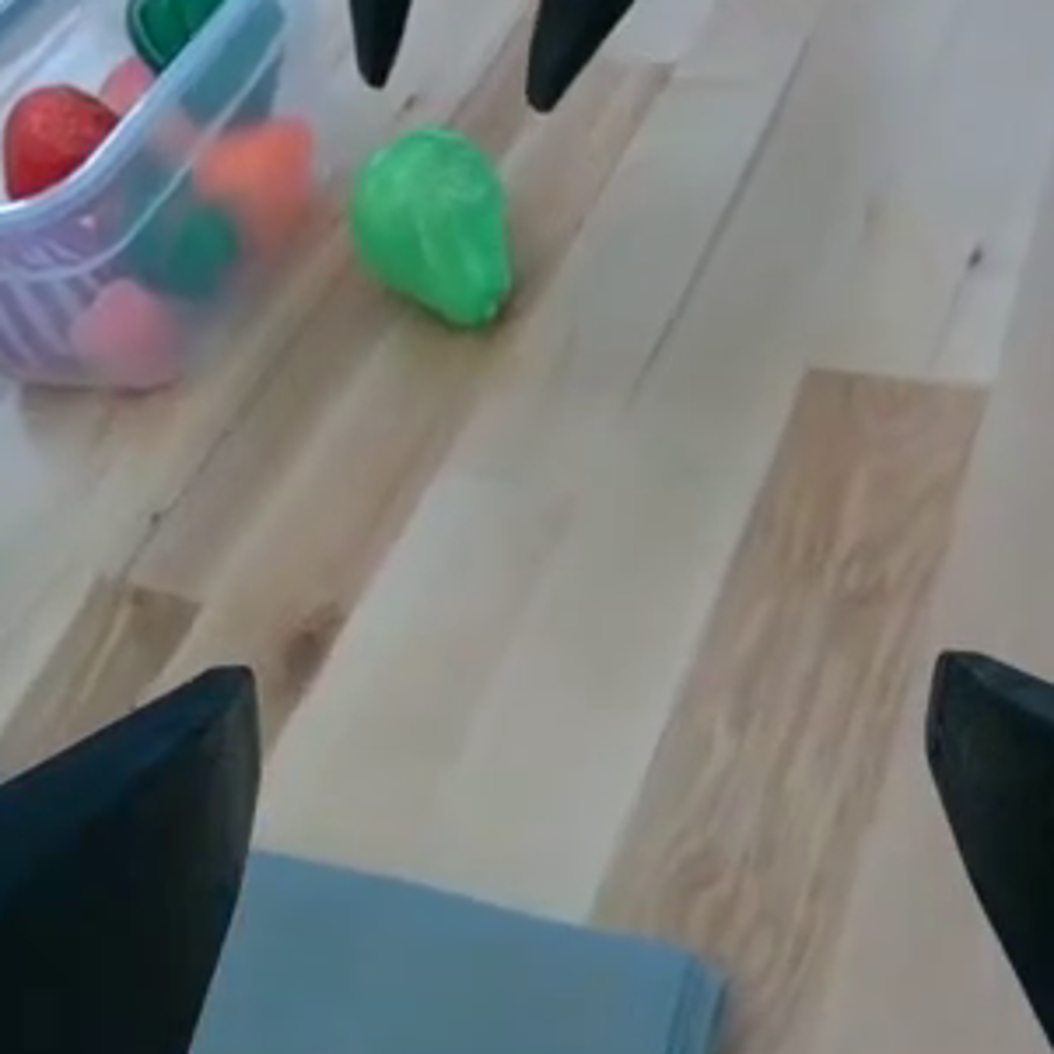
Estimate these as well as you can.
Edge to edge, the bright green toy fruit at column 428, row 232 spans 4.8 cm.
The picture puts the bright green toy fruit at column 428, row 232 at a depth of 33.5 cm.
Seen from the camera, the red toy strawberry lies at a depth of 38.4 cm.
